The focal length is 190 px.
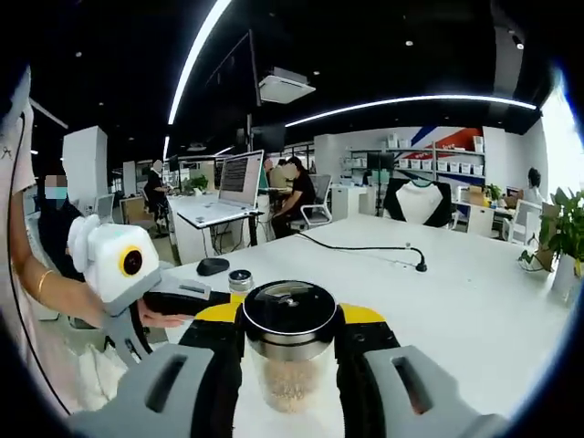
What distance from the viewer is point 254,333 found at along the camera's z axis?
8.7cm

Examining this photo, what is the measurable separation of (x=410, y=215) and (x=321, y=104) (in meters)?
3.959

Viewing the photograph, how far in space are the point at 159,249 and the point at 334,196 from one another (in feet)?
10.529

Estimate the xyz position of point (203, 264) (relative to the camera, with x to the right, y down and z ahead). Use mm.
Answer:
(-241, 130, 494)

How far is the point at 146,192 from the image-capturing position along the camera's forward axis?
3052 millimetres

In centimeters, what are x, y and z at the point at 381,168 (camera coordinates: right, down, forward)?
(181.1, -97.8, 337.7)

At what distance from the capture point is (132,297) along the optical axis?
114mm

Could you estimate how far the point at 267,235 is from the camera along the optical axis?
233.6 cm

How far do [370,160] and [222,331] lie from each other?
3.998 meters

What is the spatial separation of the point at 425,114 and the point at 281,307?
222.89 inches

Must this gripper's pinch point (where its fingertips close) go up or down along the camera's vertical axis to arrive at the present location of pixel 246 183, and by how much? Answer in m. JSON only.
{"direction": "up", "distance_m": 0.200}

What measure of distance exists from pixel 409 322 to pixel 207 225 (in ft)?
2.065

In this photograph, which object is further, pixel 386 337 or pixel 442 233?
pixel 442 233

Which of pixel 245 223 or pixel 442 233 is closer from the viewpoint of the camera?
pixel 442 233

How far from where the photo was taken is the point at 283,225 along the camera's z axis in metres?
2.318

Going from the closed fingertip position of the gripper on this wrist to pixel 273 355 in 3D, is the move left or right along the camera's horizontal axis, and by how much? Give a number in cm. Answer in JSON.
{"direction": "left", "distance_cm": 2.0}

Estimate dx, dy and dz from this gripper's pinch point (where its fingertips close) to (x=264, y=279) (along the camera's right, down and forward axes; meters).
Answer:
(-0.075, 0.101, 0.342)

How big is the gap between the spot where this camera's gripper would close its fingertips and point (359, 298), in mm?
303

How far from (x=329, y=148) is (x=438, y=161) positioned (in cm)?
314.9

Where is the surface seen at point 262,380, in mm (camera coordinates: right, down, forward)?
(-19, 113, 97)

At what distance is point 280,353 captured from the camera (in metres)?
0.084

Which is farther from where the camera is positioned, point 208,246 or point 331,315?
point 208,246

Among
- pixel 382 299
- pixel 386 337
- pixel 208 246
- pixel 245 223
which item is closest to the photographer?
pixel 386 337

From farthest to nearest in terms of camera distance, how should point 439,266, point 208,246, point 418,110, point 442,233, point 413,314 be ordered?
point 418,110, point 208,246, point 442,233, point 439,266, point 413,314

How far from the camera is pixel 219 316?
0.275 feet

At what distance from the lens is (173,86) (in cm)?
238.2

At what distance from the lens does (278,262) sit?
57.1 centimetres
